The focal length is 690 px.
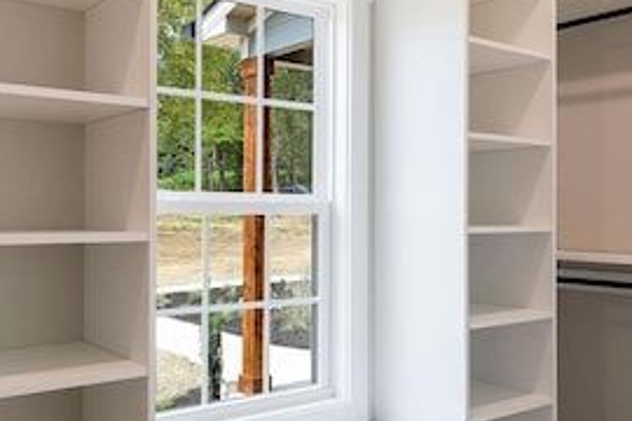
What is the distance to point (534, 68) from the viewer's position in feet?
8.87

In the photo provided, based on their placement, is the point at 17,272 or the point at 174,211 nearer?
the point at 17,272

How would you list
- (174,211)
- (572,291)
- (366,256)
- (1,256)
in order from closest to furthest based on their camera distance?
(1,256) → (174,211) → (366,256) → (572,291)

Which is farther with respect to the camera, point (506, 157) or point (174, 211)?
point (506, 157)

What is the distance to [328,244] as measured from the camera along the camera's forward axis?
2603 mm

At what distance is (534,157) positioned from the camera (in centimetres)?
270

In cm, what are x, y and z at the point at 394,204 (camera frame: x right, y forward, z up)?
(27, 258, 2)

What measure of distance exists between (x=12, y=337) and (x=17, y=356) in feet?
0.31

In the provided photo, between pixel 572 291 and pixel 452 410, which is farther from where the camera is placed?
pixel 572 291

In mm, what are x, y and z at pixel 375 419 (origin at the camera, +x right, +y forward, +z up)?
(204, 2646, -781)

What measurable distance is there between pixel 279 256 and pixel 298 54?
0.75 m

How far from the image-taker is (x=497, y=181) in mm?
2821

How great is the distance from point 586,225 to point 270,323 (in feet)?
5.41

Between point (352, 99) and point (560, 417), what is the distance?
1.90 metres

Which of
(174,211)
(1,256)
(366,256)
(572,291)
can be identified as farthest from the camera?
(572,291)

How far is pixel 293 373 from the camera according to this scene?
8.38ft

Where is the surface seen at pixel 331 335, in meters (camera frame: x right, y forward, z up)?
(0.04, 2.62, -0.47)

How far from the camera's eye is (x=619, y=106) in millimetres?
3234

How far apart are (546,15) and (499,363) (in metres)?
1.32

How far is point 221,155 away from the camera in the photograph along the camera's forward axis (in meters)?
2.34

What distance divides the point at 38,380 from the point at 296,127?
1.42m

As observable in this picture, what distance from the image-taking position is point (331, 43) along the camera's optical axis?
102 inches

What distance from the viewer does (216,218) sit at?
2.33 metres
